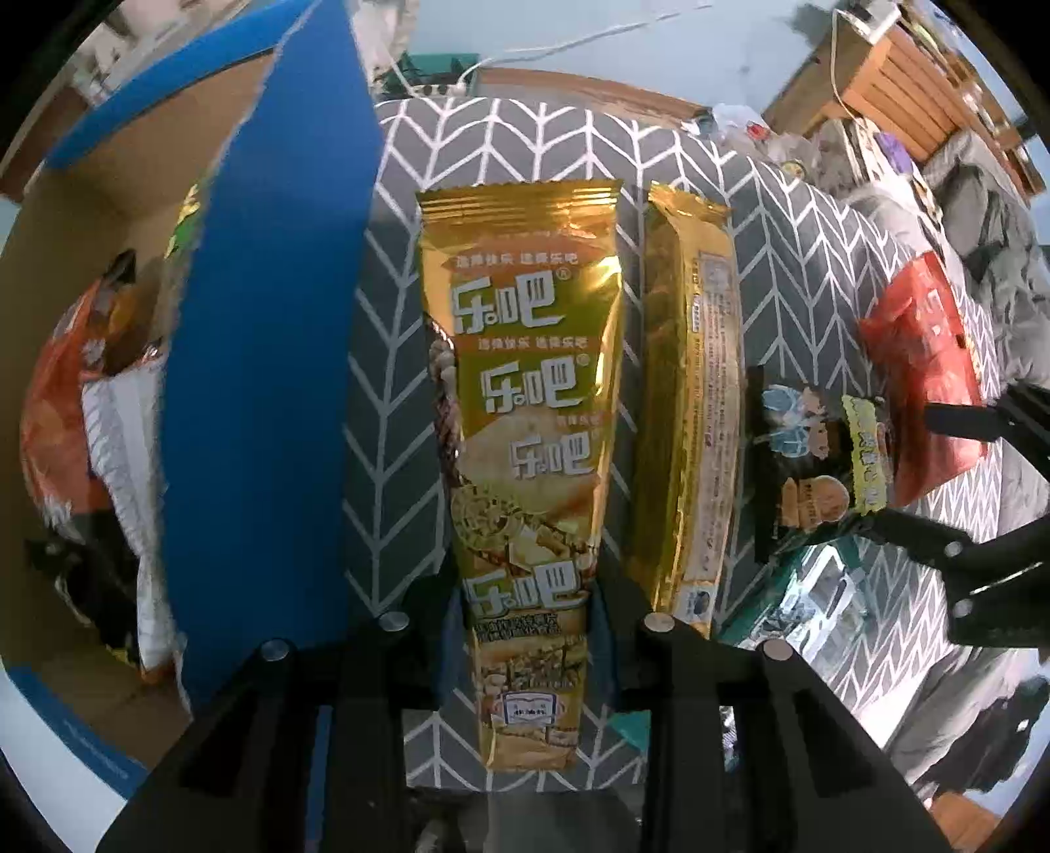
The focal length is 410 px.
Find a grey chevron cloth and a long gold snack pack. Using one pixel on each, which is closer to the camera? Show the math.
Grey chevron cloth: pixel (814, 262), depth ≈ 18.5 cm
Long gold snack pack: pixel (519, 264), depth ≈ 6.7 cm
Depths: 6.7 < 18.5
Closer: long gold snack pack
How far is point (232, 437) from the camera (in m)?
0.076
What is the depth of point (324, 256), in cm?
12.1
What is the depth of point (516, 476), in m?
0.078
